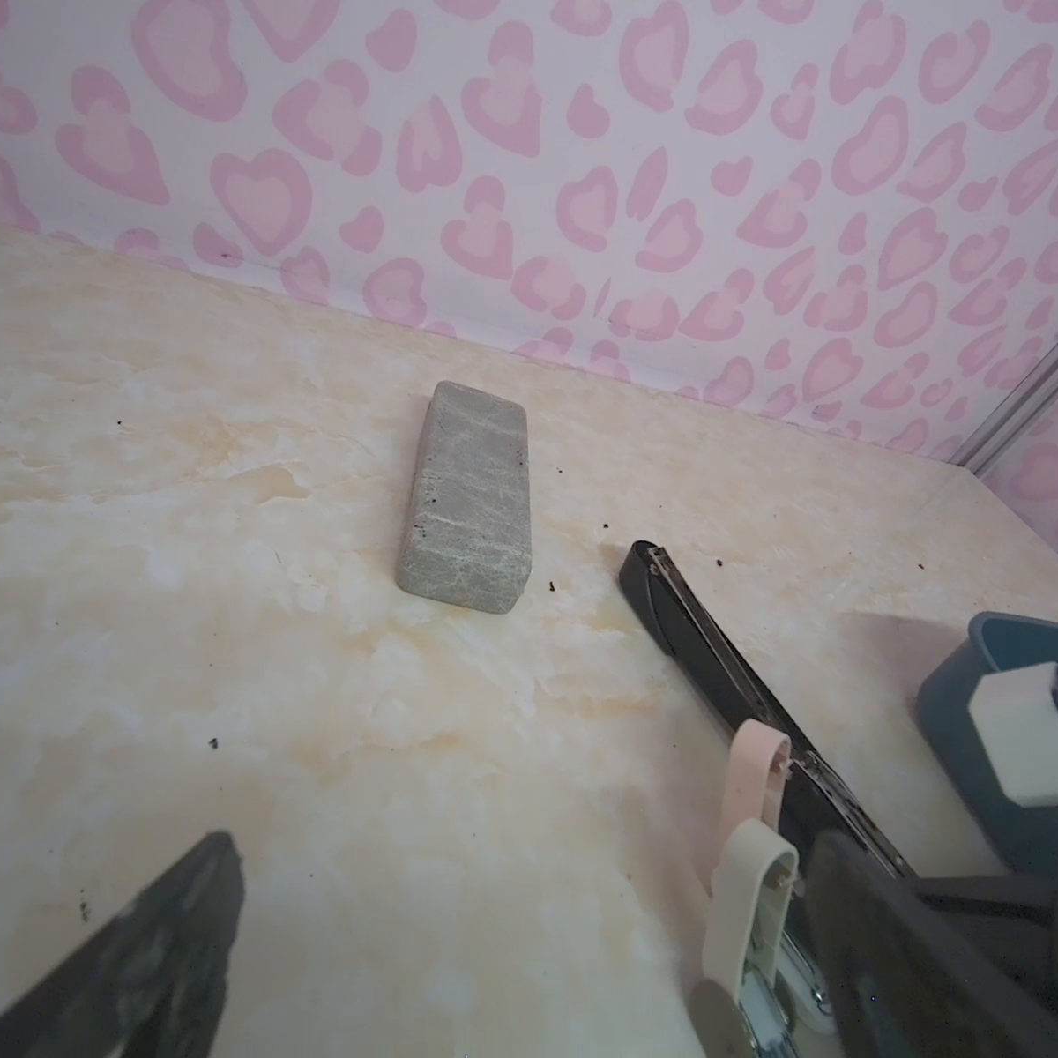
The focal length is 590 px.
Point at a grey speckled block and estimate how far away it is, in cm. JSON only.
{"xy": [466, 556], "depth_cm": 29.6}
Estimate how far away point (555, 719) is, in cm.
28.9
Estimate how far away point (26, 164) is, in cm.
42.7
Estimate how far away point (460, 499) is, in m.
0.324
